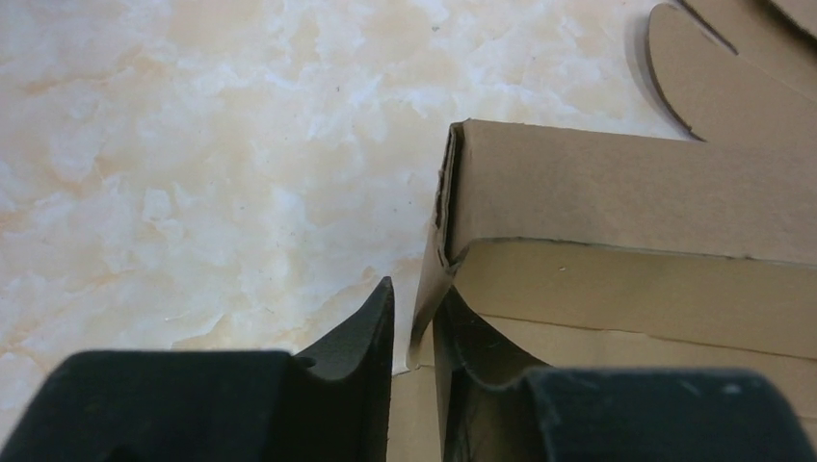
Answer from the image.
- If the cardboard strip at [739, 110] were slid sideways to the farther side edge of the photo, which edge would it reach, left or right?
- Left
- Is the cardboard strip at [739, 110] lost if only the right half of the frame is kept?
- No
